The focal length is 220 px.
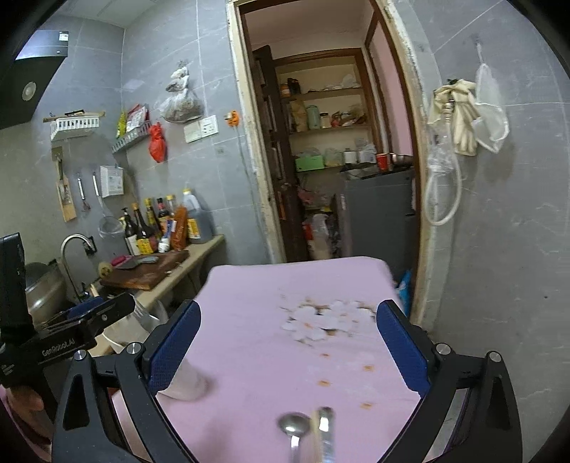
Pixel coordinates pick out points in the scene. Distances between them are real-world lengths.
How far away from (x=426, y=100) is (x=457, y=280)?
0.782 m

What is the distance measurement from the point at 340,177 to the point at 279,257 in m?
0.692

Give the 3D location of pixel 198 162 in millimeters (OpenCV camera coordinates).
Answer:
(-401, -354, 893)

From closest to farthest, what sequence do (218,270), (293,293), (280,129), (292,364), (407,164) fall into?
(292,364)
(293,293)
(218,270)
(407,164)
(280,129)

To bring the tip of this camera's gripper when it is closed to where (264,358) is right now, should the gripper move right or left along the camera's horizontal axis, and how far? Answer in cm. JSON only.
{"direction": "left", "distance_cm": 3.7}

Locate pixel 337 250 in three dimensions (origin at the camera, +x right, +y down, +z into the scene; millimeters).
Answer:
(462, 94, 1963)

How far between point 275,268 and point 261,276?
0.159ft

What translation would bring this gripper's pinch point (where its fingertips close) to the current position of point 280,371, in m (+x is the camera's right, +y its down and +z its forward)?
(-0.011, 0.168, 0.167)

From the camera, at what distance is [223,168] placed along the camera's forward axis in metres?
0.892

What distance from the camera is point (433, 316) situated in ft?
3.160

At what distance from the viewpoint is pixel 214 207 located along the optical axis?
965 millimetres

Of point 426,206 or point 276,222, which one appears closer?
point 426,206

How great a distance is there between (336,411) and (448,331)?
958 mm

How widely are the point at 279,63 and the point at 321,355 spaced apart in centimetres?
230.4

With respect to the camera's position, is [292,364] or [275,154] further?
[275,154]

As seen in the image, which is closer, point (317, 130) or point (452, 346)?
point (452, 346)

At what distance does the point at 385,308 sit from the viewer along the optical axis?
102 mm

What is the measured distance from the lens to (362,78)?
1.548 m

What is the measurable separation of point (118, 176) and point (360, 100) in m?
2.144

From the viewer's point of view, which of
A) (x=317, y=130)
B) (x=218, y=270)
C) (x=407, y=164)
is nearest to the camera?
(x=218, y=270)

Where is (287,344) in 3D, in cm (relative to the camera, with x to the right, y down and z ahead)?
(0.2, 18.1, 34.9)

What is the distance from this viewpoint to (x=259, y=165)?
873 millimetres

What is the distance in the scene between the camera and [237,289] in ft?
1.782

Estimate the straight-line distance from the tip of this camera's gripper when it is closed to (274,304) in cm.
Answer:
36.1

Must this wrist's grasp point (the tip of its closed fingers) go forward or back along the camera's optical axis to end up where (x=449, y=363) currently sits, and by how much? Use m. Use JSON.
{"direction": "back", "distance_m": 0.076}

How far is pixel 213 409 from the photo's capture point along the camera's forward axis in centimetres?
23.5

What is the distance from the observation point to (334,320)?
1.284ft
